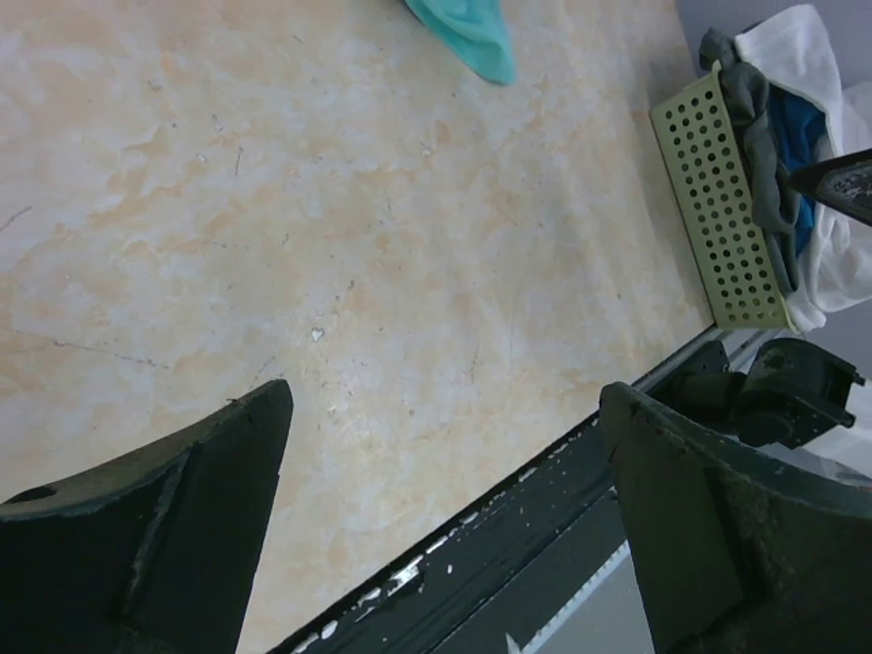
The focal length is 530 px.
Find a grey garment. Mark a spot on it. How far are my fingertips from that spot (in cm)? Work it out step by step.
Where the fingertips would meet: pixel (446, 396), depth ≈ 14.9 cm
Grey garment: pixel (743, 82), depth ≈ 50.5 cm
Ahead = object depth − fingertip depth = 50.5 − 14.9 = 35.6 cm
Right of the fingertips ≈ 28.7 cm
Down from the fingertips ≈ -25.5 cm
Straight-line distance = √(ahead² + right² + down²) = √(35.6² + 28.7² + (-25.5)²) = 52.4 cm
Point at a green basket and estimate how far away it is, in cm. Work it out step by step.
Pixel: (691, 123)
Edge pixels: (684, 90), (751, 327)
Size in the image = √((751 − 684)² + (327 − 90)²) = 246 px
True size ≈ 27.1 cm
Depth = focal length × true size ÷ size in the image = 530 × 27.1 ÷ 246 = 58.4 cm
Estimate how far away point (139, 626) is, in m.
0.08
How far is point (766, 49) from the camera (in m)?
0.52
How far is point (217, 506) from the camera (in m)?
0.10
